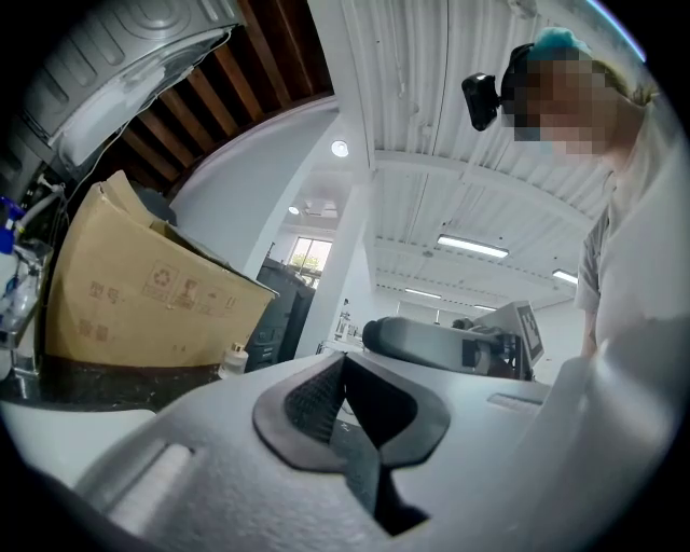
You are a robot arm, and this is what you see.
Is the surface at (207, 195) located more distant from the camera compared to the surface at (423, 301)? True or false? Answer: false
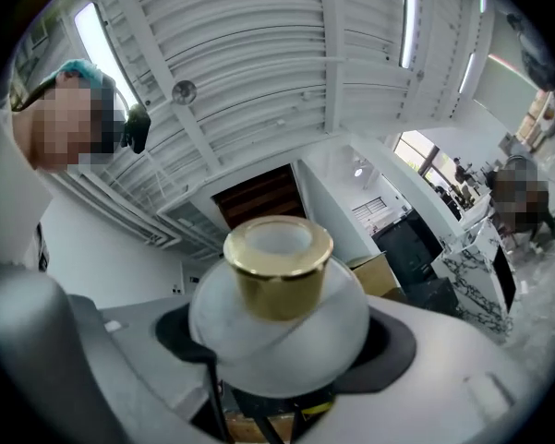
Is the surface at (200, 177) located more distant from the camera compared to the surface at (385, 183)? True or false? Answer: false
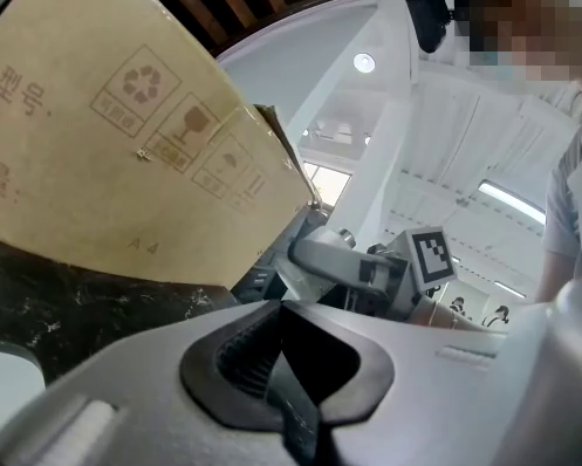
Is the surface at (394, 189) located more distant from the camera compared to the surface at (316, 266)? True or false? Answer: true
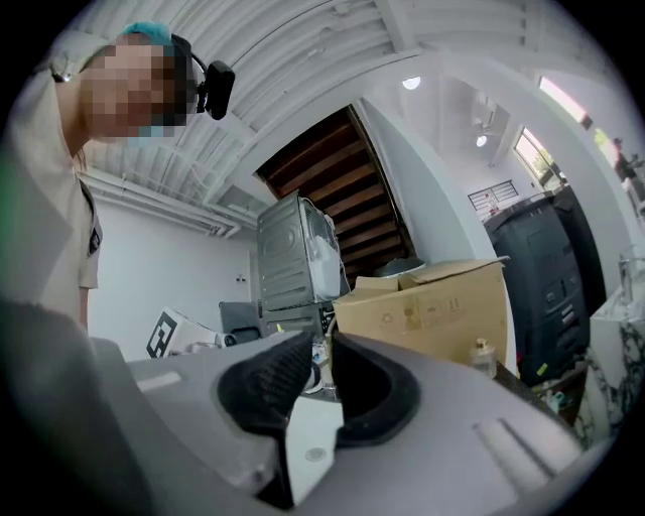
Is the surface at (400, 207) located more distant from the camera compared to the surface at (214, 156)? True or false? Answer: true
